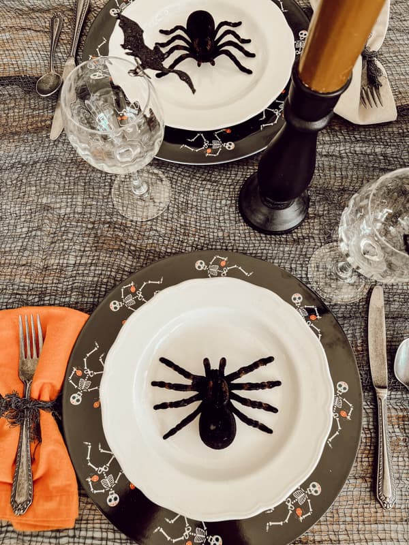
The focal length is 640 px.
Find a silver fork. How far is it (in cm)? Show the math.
Location: (24, 438)
Opposite edges: (21, 514), (31, 315)
Size in the image = sqrt((31 - 21)^2 + (514 - 315)^2) = 199 px
Physical size: about 19.3 cm
Depth = focal length * physical size / size in the image = 640 * 19.3 / 199 = 62.1 cm
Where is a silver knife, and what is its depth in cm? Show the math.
Location: (380, 396)
Opposite edges: (376, 285), (386, 508)
Size in the image = sqrt((386 - 376)^2 + (508 - 285)^2) = 223 px
Physical size: about 22.8 cm
Depth = focal length * physical size / size in the image = 640 * 22.8 / 223 = 65.4 cm
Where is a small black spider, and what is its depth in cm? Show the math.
Location: (217, 400)
Opposite edges: (154, 405), (274, 407)
Size in the image = sqrt((274 - 154)^2 + (407 - 405)^2) = 120 px
Physical size: about 11.2 cm
Depth = focal length * physical size / size in the image = 640 * 11.2 / 120 = 59.7 cm
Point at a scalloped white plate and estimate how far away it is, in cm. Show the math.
Location: (241, 343)
Opposite edges: (206, 280), (225, 519)
Size in the image = sqrt((225 - 206)^2 + (519 - 280)^2) = 240 px
Physical size: about 23.0 cm
Depth = focal length * physical size / size in the image = 640 * 23.0 / 240 = 61.3 cm
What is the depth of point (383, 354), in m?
0.666
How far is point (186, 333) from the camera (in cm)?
65.0
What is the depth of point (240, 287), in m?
0.634
